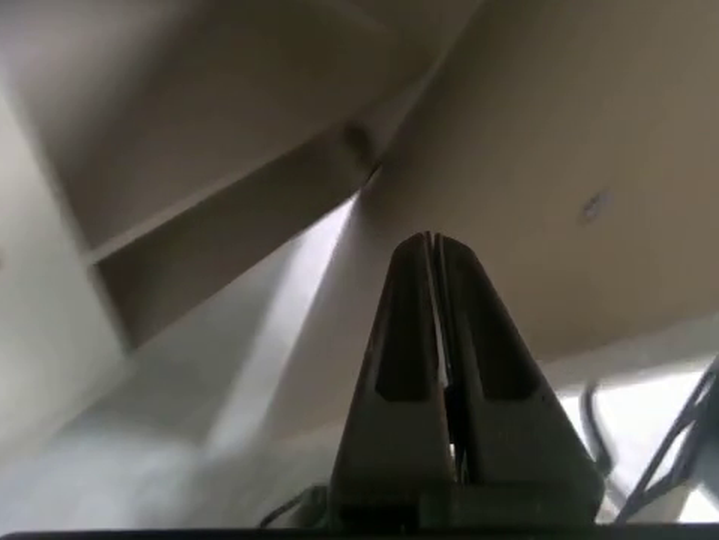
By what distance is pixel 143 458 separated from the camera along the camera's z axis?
641mm

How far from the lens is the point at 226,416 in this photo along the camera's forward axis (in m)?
0.69

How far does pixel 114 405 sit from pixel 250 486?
0.21 m

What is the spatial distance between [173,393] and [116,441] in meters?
0.09

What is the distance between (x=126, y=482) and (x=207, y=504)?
0.10 metres

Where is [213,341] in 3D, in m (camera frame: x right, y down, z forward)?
(-0.210, 0.103, 0.720)

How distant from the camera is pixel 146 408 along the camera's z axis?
663mm

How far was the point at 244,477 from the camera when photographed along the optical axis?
0.67 metres

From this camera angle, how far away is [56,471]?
1.982 ft

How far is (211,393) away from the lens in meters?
0.70

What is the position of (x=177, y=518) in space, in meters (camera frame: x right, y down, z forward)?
(-0.233, 0.319, 0.635)

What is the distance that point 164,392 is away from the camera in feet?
2.22

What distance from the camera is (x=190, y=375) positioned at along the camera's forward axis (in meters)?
0.69

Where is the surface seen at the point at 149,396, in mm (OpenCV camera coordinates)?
(-281, 170, 670)

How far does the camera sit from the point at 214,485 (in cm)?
65.9
